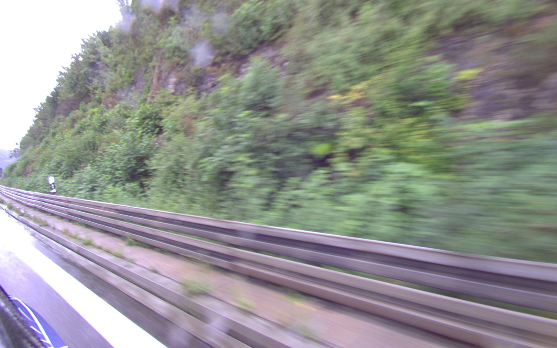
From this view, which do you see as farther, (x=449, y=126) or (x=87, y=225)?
(x=87, y=225)

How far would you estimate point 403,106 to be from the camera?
18.3 feet

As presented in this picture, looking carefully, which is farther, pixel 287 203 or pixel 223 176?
pixel 223 176

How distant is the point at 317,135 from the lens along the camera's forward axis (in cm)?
595

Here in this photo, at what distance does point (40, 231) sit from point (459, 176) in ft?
33.4

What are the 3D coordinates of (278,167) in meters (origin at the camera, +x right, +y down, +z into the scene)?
(0.01, -0.14, 6.21)

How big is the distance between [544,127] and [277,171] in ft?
14.8

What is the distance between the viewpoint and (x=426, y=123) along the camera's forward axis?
5490 millimetres

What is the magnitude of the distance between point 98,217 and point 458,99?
8245mm

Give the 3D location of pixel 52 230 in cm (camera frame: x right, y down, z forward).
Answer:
(-624, 151, 810)

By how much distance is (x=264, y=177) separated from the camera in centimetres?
624

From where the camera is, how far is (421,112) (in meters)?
5.89

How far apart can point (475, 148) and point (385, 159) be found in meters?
1.25

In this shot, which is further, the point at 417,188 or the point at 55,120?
the point at 55,120

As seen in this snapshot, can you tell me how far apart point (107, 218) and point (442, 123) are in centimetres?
775

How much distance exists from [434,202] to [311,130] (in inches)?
117

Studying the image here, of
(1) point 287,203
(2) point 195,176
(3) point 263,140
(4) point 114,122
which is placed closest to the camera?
(1) point 287,203

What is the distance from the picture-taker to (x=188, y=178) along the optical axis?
7.97m

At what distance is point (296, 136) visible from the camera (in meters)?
6.13

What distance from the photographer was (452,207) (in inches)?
175

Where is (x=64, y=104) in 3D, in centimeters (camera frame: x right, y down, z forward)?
(-3199, -1005, 4388)

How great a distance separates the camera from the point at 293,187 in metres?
6.32

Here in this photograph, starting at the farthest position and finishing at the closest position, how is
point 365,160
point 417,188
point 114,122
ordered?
1. point 114,122
2. point 365,160
3. point 417,188
